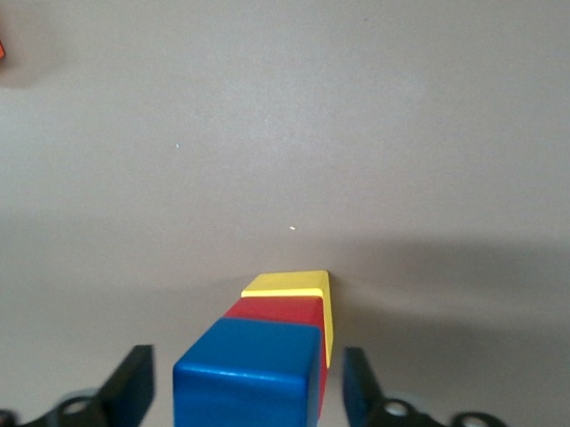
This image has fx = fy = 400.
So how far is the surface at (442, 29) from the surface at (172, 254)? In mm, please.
237 mm.
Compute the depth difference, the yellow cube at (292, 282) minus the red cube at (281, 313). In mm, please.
52 mm.
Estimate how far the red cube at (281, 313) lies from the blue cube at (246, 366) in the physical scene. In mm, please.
62 mm.
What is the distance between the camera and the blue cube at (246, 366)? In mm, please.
140 mm.
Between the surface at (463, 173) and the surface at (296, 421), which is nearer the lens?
The surface at (296, 421).
